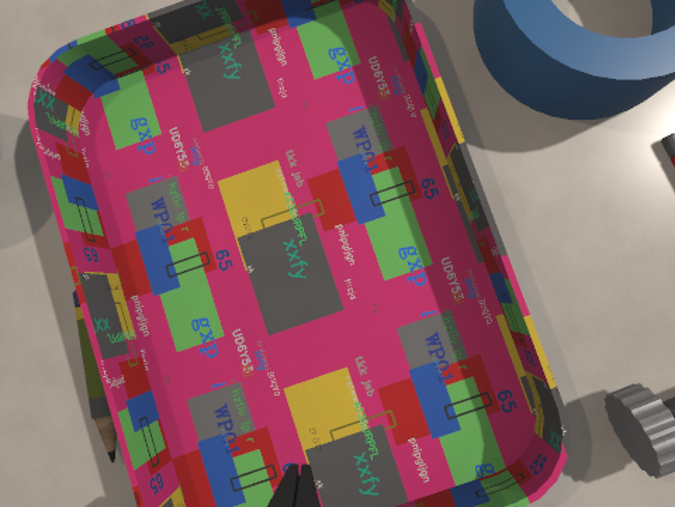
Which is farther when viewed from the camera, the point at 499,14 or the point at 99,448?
the point at 99,448

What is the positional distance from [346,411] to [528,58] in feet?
0.620

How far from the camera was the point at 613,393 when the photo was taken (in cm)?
21.7

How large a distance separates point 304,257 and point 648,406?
0.172m

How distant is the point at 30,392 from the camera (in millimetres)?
260

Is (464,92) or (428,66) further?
(464,92)

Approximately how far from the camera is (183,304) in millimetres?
254

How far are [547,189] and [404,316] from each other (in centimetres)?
9.9

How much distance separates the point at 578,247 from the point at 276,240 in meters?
0.156

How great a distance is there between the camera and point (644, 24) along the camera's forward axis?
9.78 inches

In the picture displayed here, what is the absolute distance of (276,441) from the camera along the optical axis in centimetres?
24.4

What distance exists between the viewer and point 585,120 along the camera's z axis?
24.7 cm

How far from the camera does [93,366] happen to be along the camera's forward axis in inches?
9.64

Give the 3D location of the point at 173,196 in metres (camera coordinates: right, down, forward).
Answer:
(-0.087, -0.030, 0.259)

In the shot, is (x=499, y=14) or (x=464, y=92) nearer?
(x=499, y=14)

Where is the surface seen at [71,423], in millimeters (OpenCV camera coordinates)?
(-140, 89, 257)

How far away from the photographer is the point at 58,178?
9.26 inches
